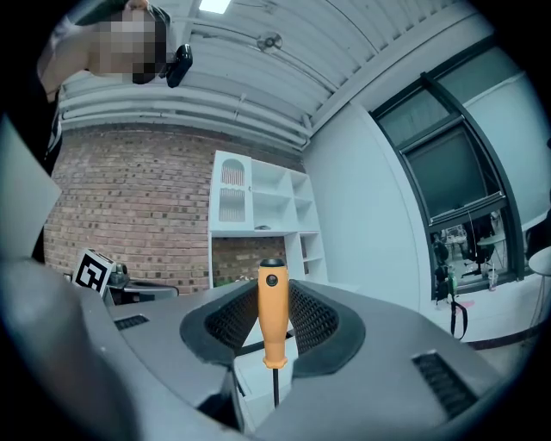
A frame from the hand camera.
farther from viewpoint the screwdriver at <273, 320> vs point <368, 251> ... point <368, 251>
sensor-to-point <340, 163> distance ... 1.387m
point <245, 263> depth estimate ... 1.112m
